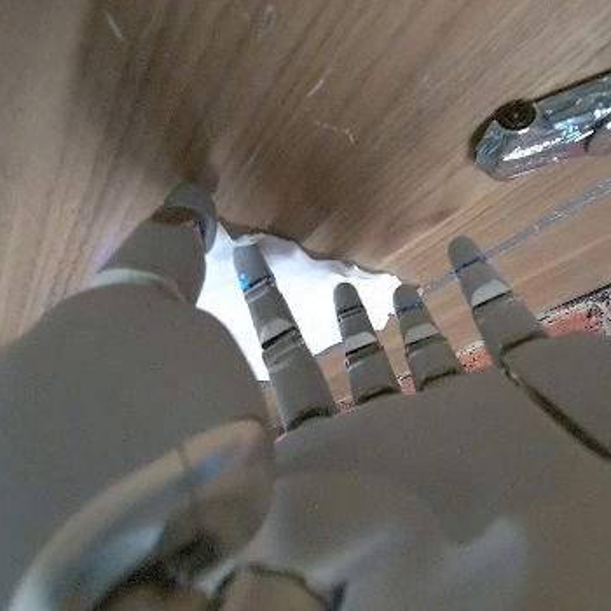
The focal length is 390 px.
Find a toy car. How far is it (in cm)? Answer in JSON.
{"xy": [604, 114], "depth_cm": 13.6}
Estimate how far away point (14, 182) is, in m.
0.117
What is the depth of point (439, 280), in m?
0.284
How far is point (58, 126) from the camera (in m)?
0.105
